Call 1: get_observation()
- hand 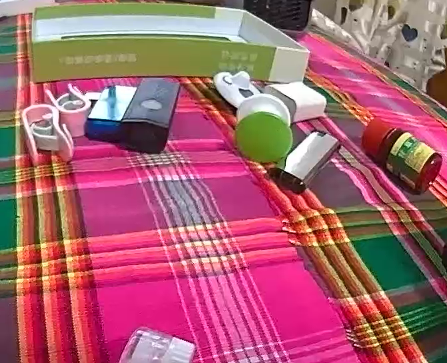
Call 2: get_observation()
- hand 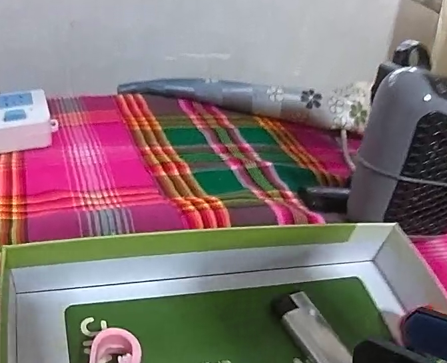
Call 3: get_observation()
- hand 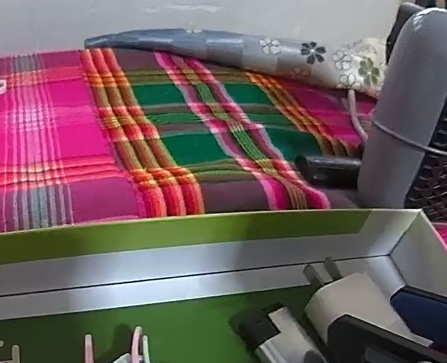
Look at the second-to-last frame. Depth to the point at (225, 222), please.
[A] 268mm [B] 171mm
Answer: [A] 268mm
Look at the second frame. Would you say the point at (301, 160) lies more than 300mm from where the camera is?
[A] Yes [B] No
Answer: [A] Yes
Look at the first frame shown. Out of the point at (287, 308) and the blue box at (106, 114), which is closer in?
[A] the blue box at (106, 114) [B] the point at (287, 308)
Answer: [B] the point at (287, 308)
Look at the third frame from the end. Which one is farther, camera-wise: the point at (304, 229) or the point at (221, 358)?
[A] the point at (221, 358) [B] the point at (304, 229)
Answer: [B] the point at (304, 229)
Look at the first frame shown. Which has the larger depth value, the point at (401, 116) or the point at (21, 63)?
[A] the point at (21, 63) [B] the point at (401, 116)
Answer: [B] the point at (401, 116)
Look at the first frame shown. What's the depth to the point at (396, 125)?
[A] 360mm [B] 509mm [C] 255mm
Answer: [A] 360mm
